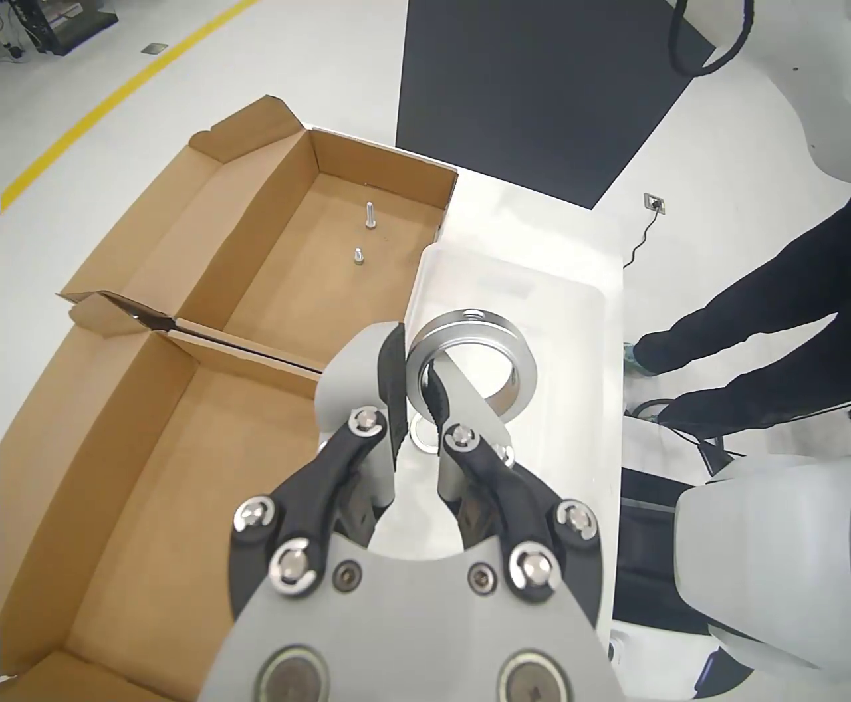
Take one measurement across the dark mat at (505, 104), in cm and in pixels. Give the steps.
True span ≈ 77.8 cm
Endpoints: (399, 104), (673, 104)
Span in pixels = 673 − 399 = 274 px
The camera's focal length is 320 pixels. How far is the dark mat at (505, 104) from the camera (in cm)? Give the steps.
Depth = focal length × true span / span in pixels = 320 × 77.8 / 274 = 90.9 cm
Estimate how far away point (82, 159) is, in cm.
126.5
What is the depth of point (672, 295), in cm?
143.1
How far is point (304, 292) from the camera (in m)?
0.397
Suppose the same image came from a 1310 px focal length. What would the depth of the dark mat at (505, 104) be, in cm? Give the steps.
Depth = focal length × true span / span in pixels = 1310 × 77.8 / 274 = 372.0 cm
